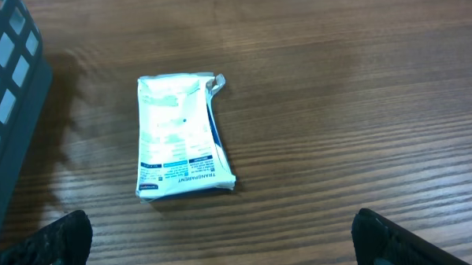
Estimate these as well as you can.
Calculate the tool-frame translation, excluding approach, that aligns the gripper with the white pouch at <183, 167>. left by 31 mm and down by 42 mm
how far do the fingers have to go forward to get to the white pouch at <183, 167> 102 mm
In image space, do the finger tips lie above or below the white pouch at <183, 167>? below
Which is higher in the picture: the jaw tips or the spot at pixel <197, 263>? the jaw tips
